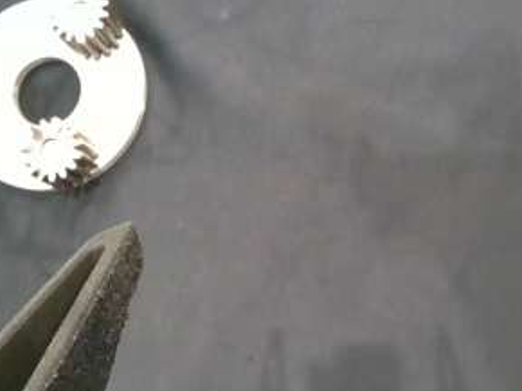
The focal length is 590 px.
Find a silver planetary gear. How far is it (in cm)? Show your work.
Location: (58, 152)
Edge pixels: (32, 140), (92, 170)
Size in the image = √((92 − 32)² + (170 − 140)²) = 67 px
True size ≈ 4.7 cm
Depth = focal length × true size / size in the image = 590 × 4.7 / 67 = 41.4 cm
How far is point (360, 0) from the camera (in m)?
0.40
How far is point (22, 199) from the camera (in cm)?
40.4
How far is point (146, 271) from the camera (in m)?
0.39
